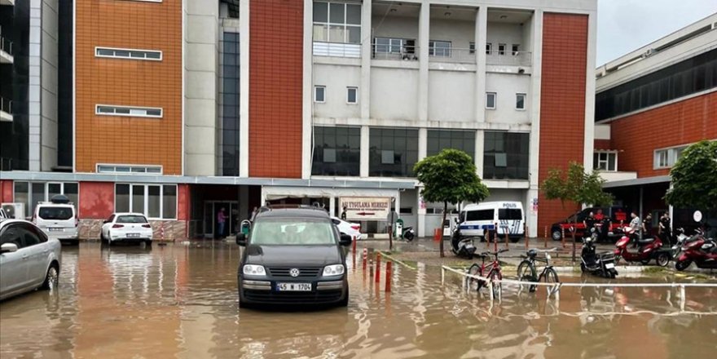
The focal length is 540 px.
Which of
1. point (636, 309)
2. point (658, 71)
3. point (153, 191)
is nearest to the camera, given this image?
point (636, 309)

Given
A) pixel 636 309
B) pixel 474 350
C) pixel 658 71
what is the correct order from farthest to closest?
pixel 658 71 > pixel 636 309 > pixel 474 350

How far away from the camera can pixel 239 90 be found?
1368 inches

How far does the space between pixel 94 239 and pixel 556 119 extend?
93.2 ft

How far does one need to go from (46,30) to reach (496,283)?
31.8 metres

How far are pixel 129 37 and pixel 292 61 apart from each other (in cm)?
932

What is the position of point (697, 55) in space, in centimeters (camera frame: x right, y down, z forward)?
(1953, -710, 3122)

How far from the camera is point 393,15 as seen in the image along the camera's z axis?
36.8 meters

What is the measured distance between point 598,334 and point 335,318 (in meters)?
3.86

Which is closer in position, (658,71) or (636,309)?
(636,309)

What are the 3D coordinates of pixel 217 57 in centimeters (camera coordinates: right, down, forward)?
(-886, -764, 3400)

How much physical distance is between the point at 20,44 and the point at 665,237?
117 feet

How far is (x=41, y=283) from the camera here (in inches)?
396

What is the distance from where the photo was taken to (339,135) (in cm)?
3422

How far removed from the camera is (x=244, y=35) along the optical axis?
108 ft

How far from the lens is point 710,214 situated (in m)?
26.0

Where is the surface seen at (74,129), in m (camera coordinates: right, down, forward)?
(-15.72, -2.77, 30.03)

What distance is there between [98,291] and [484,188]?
13240 mm

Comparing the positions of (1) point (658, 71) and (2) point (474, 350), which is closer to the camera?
(2) point (474, 350)

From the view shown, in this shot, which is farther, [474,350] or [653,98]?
[653,98]

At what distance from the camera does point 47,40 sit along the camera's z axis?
105 feet

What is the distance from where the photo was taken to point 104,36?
99.9ft

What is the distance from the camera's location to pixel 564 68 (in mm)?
35688
